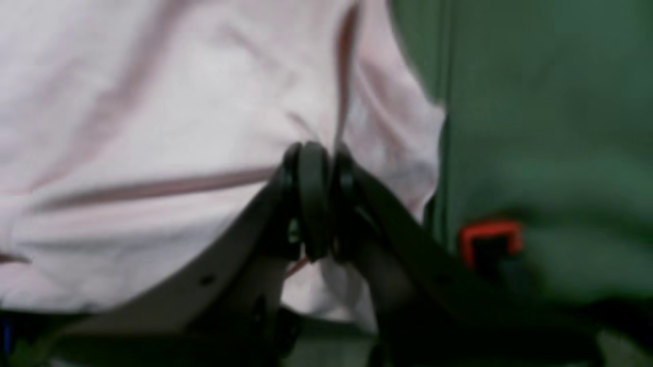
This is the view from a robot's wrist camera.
> Taking 100 millimetres as the threshold, is the pink cloth at (x=153, y=102) beyond it from the camera? Answer yes or no.
Yes
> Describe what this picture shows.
A dark gripper is up against a crumpled light pink cloth, with a dark green surface and a small red and black object to the right.
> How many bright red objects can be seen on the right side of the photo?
There is one bright red object on the right side.
> The pink cloth at (x=153, y=102) to the spot at pixel (x=49, y=183), how far? Use millimeters.
About 80 millimetres
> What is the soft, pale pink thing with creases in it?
A piece of cloth
